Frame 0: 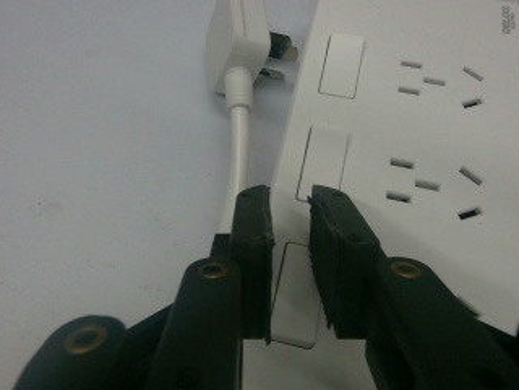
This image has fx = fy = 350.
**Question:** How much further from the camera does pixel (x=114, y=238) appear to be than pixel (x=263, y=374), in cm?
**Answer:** Close to 4.2 cm.

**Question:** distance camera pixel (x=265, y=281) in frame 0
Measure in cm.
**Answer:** The depth is 7.4 cm.

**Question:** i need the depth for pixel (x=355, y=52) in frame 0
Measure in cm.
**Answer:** The camera is 14.0 cm from pixel (x=355, y=52) in frame 0.

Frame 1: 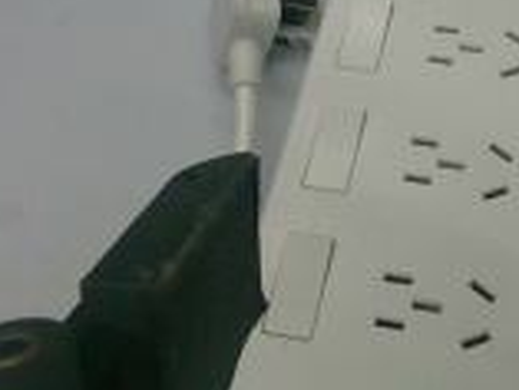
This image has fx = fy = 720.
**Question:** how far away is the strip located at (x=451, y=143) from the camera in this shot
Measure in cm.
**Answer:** 21.2 cm, roughly.

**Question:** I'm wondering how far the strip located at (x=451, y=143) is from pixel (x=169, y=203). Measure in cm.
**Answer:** About 14.2 cm apart.

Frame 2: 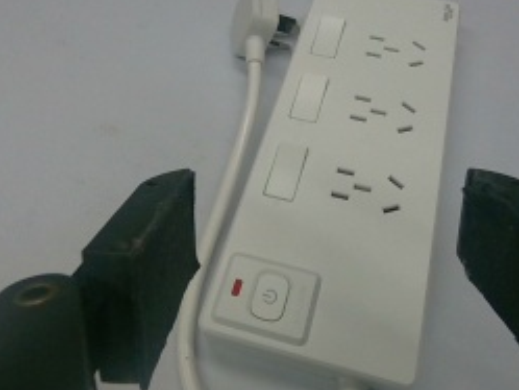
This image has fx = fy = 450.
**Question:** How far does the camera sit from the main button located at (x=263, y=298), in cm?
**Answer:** 18.2 cm, roughly.

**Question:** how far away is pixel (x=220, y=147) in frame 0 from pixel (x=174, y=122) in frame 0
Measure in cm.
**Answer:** Estimated: 2.5 cm.

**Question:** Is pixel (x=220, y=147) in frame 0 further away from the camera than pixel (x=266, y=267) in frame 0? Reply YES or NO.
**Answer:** YES.

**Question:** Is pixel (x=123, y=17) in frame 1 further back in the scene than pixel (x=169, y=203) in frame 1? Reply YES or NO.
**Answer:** YES.

